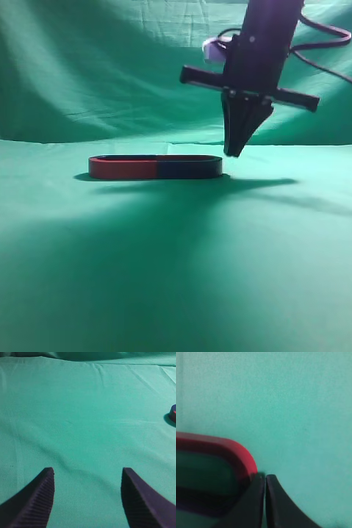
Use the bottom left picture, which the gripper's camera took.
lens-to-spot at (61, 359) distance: 58.7 centimetres
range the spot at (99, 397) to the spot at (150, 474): 22.1 centimetres
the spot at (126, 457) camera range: 27.5 centimetres
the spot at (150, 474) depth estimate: 25.3 centimetres
